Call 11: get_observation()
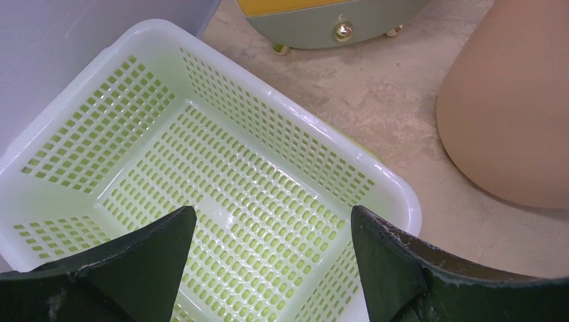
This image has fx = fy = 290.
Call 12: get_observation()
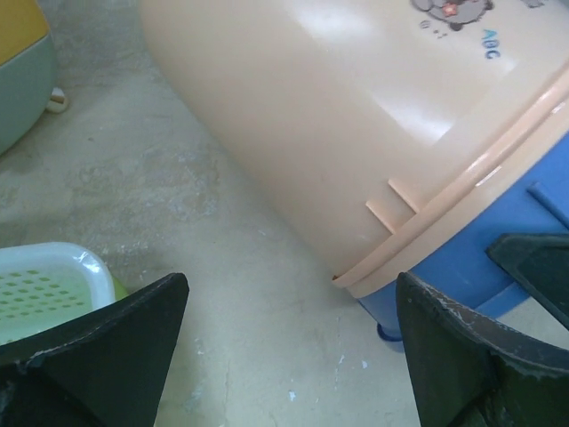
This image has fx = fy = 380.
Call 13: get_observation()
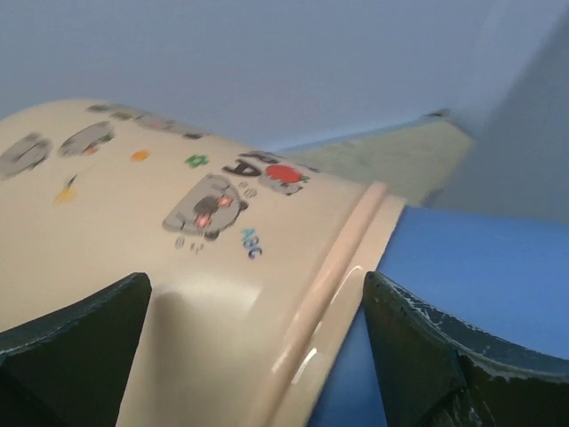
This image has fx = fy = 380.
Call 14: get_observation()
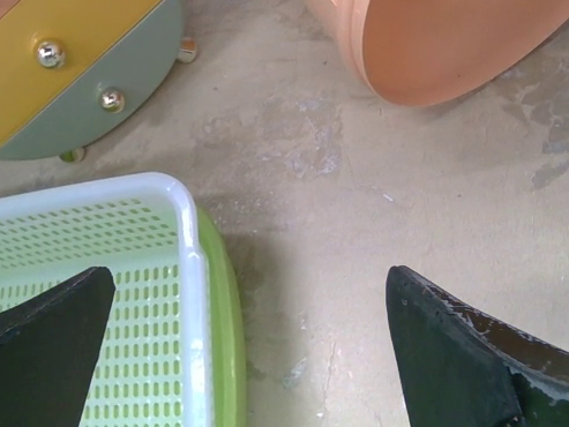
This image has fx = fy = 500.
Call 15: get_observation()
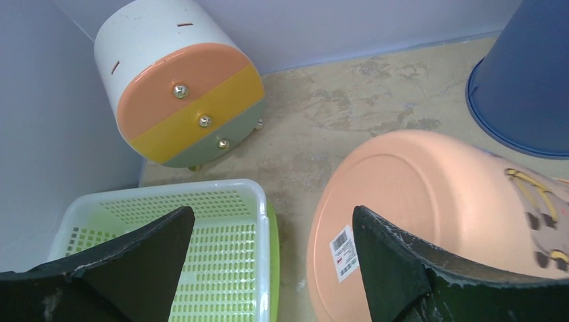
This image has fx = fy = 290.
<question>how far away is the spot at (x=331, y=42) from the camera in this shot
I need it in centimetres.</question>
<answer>Approximately 60.9cm</answer>
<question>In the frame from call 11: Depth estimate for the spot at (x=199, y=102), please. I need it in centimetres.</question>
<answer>Approximately 38.1cm</answer>
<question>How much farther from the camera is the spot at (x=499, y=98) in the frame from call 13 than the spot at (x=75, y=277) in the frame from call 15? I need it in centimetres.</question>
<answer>58.3cm</answer>
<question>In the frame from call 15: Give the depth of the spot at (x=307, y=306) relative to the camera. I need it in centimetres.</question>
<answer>Approximately 45.0cm</answer>
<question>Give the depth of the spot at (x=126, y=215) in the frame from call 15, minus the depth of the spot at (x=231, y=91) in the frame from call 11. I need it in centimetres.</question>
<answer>21.3cm</answer>
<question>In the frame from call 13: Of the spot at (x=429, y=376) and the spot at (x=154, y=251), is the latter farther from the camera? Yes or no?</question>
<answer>Yes</answer>
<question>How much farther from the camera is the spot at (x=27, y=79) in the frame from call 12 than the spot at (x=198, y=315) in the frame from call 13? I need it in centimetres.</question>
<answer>18.8cm</answer>
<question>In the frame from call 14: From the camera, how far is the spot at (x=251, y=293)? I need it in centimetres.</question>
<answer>Approximately 41.5cm</answer>
